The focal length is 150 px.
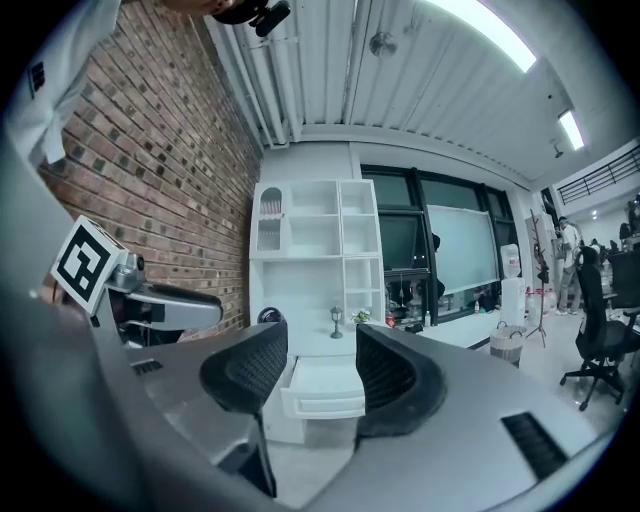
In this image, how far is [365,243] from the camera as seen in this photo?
52.83 inches

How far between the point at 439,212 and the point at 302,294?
2188 millimetres

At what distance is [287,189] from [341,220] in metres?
0.506

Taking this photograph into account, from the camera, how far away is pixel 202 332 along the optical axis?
25.85 inches

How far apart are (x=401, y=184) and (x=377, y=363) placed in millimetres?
2472

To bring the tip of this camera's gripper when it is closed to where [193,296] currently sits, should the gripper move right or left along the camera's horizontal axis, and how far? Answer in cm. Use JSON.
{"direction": "left", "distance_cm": 13.1}

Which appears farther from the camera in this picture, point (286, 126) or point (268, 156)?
point (268, 156)

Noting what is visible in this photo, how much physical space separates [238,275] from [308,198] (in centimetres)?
93.3

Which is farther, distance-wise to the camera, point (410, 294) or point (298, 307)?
point (410, 294)

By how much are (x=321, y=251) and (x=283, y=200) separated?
54.2 cm

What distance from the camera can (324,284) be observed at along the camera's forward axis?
53.82 inches

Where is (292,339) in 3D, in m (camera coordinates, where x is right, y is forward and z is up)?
(-0.175, 0.807, -0.523)

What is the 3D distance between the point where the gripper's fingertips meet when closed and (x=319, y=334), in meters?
0.919

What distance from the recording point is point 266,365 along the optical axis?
72 mm

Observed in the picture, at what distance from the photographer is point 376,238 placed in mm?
1117

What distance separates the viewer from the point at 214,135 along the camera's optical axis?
2.339 ft

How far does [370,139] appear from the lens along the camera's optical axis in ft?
5.123

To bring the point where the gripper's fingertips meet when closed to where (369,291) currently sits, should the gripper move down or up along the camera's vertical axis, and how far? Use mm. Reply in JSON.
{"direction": "down", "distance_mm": 244}

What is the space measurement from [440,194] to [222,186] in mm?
2796

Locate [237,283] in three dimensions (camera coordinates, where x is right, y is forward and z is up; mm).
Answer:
(-675, 1100, -262)

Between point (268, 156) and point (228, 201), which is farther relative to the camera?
point (268, 156)

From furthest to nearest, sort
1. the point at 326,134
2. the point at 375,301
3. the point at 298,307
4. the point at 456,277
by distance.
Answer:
the point at 456,277 → the point at 326,134 → the point at 298,307 → the point at 375,301

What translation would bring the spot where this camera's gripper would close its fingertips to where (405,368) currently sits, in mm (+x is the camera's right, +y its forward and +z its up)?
(43, -56, 3)

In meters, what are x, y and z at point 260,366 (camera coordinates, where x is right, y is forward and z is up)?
(-0.033, 0.066, -0.062)

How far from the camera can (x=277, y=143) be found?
1.456m

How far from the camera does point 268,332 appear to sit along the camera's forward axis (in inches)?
3.15

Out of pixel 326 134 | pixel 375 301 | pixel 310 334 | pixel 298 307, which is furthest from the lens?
pixel 326 134
